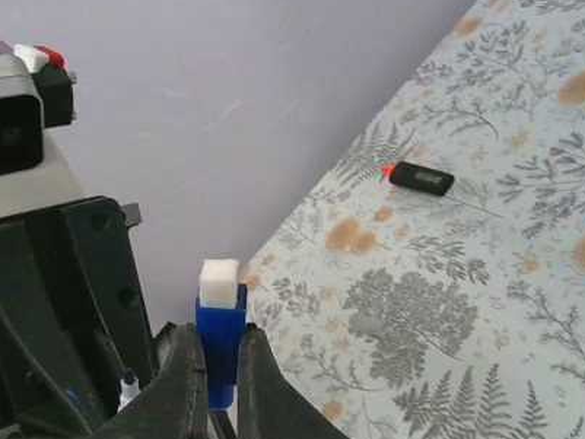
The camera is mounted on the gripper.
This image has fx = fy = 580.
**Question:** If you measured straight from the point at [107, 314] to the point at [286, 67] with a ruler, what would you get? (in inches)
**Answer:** About 22.5 inches.

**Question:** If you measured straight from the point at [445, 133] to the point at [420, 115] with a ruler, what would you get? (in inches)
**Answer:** About 2.3 inches.

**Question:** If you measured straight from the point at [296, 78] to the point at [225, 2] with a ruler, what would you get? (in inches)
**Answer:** About 5.0 inches.

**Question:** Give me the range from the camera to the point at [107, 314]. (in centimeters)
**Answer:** About 20.6 centimeters.

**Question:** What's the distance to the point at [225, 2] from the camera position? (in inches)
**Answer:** About 26.6 inches.

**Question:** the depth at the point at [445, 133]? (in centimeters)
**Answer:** About 63.6 centimeters.

